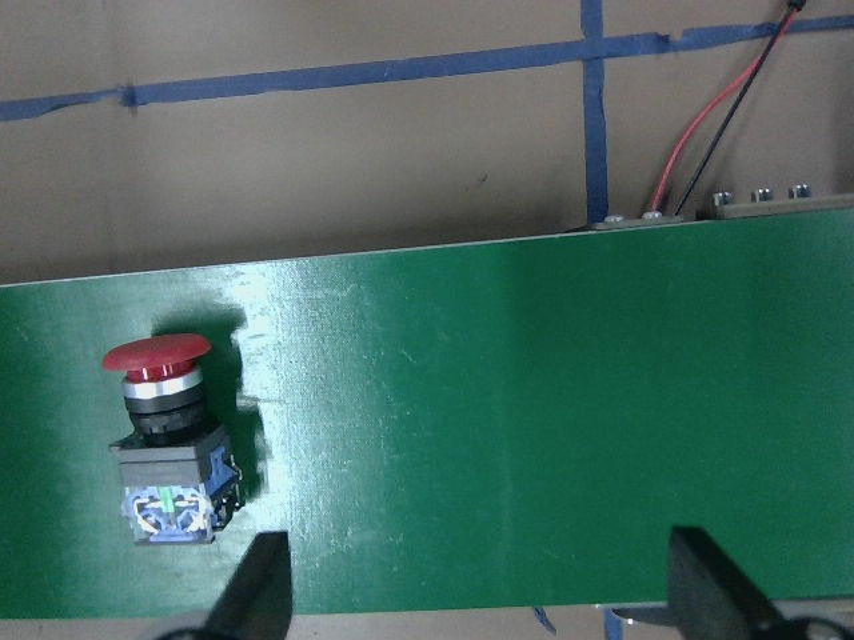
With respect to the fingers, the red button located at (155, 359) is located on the left.
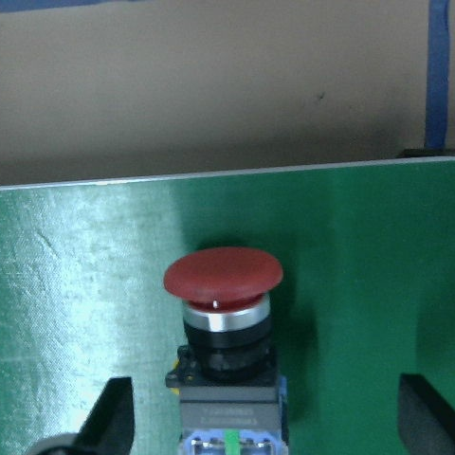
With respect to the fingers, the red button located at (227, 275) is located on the left.
